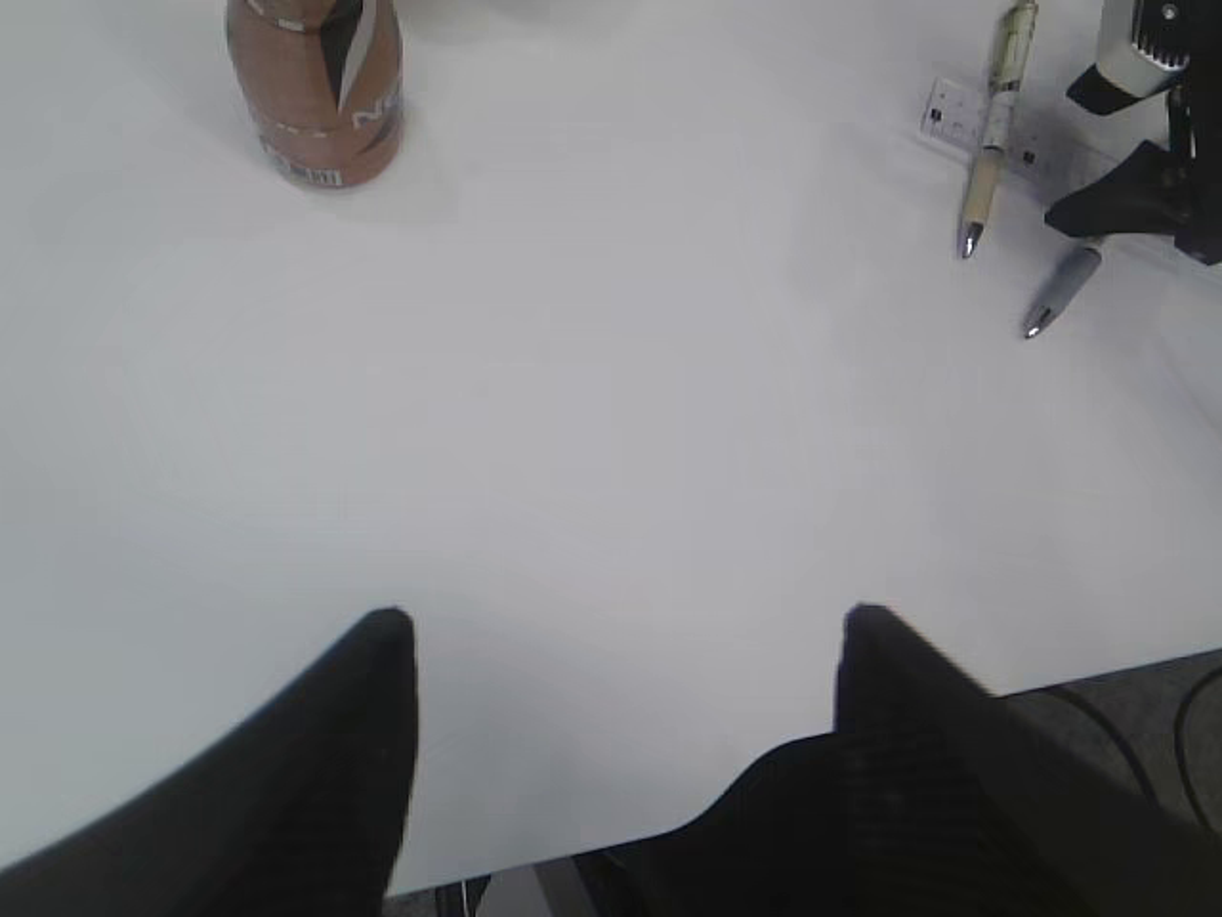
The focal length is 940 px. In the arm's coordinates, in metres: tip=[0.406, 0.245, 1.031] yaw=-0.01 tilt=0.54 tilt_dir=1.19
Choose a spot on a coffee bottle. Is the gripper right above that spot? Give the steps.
Coffee bottle: at (319, 62)
Where the gripper would land: (479, 589)
Offset right in the image: about -0.061 m
Offset up in the image: about 0.168 m
Image right, in the arm's axes = (cos(yaw), sin(yaw)) = (cos(-0.01), sin(-0.01)) = (1.000, -0.010)
Image up, in the arm's axes = (-sin(yaw), cos(yaw)) = (0.010, 1.000)
Move = offset right * image right + offset up * image up = -0.061 * (1.000, -0.010) + 0.168 * (0.010, 1.000) = (-0.059, 0.169) m
New position = tip + move = (0.406, 0.245) + (-0.059, 0.169) = (0.347, 0.414) m
Length of the move = sqrt((-0.059)^2 + 0.169^2) = 0.179 m
Lined up (within 0.02 m)? 0.179 >= 0.02, so no
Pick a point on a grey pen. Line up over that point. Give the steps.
Grey pen: at (1079, 266)
Where the gripper would land: (479, 589)
Offset right in the image: about 0.286 m
Offset up in the image: about 0.157 m
Image right, in the arm's axes = (cos(yaw), sin(yaw)) = (cos(-0.01), sin(-0.01)) = (1.000, -0.010)
Image up, in the arm's axes = (-sin(yaw), cos(yaw)) = (0.010, 1.000)
Move = offset right * image right + offset up * image up = 0.286 * (1.000, -0.010) + 0.157 * (0.010, 1.000) = (0.288, 0.154) m
New position = tip + move = (0.406, 0.245) + (0.288, 0.154) = (0.694, 0.399) m
Length of the move = sqrt(0.288^2 + 0.154^2) = 0.327 m
Lined up to begin with (within 0.02 m)? 0.327 >= 0.02, so no
